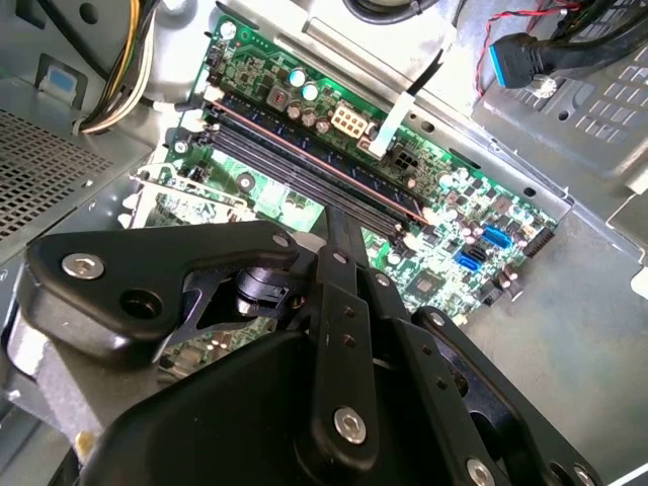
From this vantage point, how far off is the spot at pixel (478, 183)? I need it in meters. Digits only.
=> 0.252
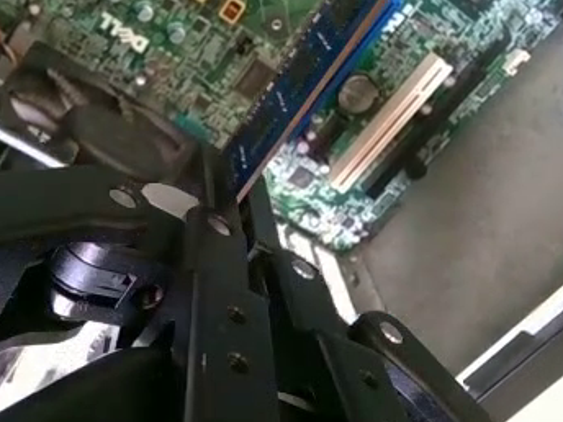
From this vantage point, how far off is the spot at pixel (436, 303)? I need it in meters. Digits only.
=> 0.323
